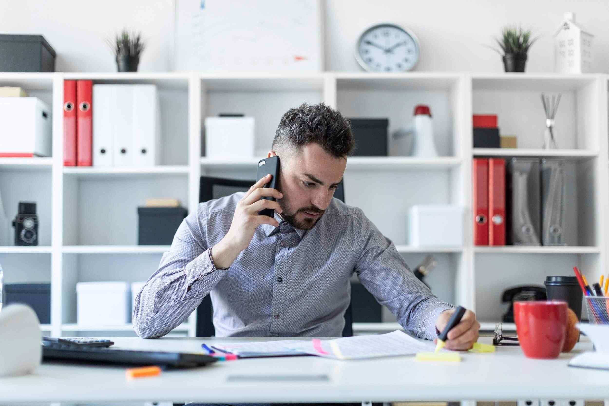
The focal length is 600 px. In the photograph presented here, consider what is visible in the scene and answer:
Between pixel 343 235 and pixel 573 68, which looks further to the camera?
pixel 573 68

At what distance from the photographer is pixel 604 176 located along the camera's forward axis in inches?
106

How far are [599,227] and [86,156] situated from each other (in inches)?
92.1

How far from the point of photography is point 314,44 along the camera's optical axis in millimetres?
2920

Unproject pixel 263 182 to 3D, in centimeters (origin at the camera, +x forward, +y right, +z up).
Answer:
(144, -10, 5)

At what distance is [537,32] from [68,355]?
9.31ft

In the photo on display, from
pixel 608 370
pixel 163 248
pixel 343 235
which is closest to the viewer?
pixel 608 370

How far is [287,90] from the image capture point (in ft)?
9.76

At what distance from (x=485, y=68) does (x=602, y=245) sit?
1.02 meters

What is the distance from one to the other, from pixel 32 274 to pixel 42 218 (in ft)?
0.91

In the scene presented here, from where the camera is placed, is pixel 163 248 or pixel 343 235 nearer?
pixel 343 235

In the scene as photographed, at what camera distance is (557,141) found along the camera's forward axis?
2.99m

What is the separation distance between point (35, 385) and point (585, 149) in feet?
9.01

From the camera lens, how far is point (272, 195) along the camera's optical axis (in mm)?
1399

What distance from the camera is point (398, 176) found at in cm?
299

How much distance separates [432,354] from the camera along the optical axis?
100 cm

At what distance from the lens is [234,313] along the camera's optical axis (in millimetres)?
1560

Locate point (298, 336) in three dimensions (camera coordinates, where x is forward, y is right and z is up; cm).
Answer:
(152, -1, -34)

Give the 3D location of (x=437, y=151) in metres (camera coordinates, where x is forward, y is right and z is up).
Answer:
(2.98, 0.66, 0.26)

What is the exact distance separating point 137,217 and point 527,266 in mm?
1944

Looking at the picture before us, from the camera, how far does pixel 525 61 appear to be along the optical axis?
2.82 metres

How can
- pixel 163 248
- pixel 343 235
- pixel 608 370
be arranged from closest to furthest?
1. pixel 608 370
2. pixel 343 235
3. pixel 163 248
